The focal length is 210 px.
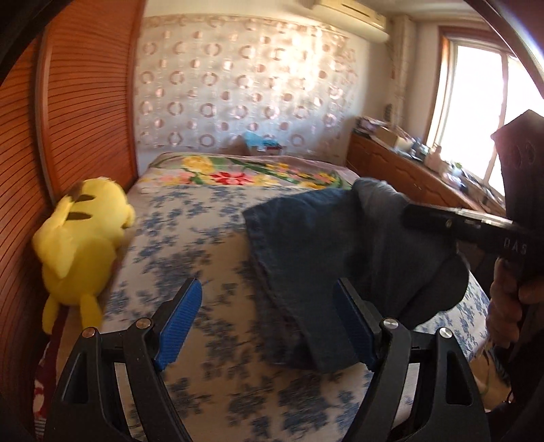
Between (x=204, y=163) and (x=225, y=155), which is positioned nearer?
(x=204, y=163)

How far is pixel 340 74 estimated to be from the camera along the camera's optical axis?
1.591 m

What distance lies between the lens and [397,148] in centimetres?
149.4

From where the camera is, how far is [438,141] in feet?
4.559

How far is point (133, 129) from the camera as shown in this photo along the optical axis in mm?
901

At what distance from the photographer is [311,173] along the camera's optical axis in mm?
1346

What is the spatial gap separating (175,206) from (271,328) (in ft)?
0.887

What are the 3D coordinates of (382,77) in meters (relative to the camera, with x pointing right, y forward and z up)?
(1.280, 1.623, 1.697)

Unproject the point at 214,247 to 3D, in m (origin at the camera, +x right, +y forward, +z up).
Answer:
(-0.074, 0.286, -0.024)

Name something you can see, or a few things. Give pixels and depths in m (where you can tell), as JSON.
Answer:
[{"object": "bed", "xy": [190, 238], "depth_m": 0.295}, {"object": "yellow toy", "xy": [81, 248]}]

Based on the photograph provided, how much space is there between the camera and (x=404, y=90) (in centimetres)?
142.7

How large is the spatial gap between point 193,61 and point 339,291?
2.078m

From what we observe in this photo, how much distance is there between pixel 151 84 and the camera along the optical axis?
1361 millimetres

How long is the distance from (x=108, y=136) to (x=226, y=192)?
76.3 cm

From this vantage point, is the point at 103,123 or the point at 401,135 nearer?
the point at 103,123

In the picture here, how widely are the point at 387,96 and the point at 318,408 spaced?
105.54 inches

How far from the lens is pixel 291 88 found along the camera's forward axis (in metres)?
1.669

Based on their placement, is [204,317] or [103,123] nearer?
[204,317]
